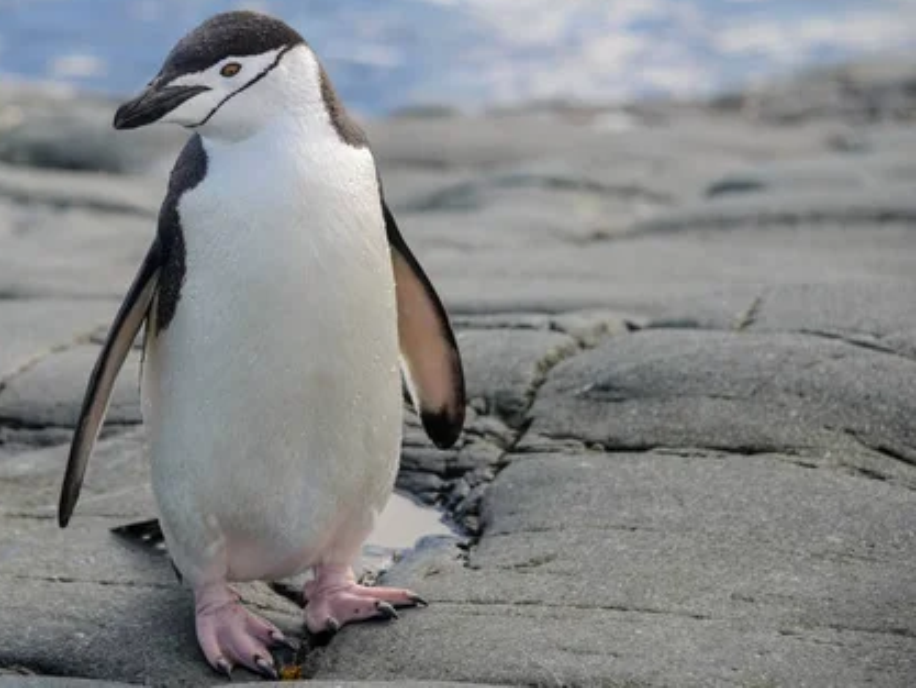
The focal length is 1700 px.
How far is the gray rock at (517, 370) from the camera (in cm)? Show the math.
Endpoints: (459, 347), (577, 347)
Actual span ≈ 27.8 cm
Span in pixels = 577 - 459 = 118 px
Depth = focal length · actual span / span in pixels = 1700 · 27.8 / 118 = 400.5 cm
